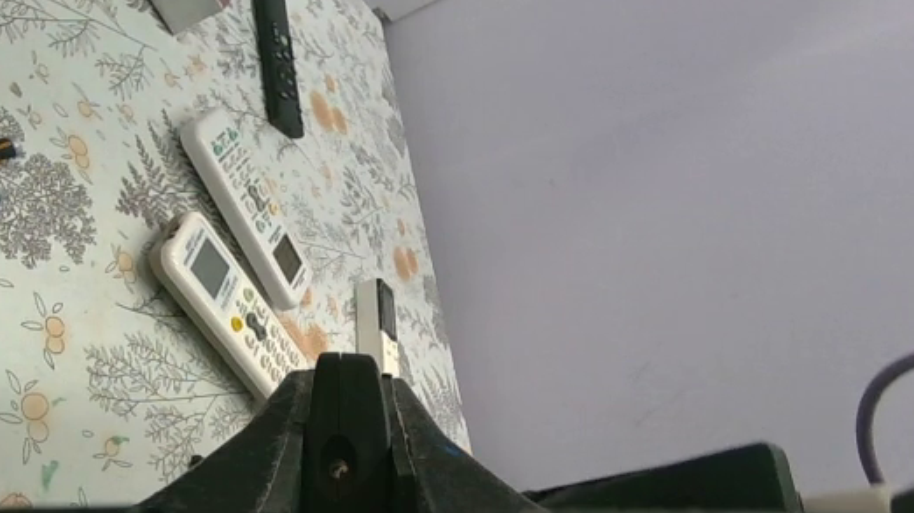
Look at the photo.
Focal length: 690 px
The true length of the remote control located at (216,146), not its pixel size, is 12.9 centimetres.
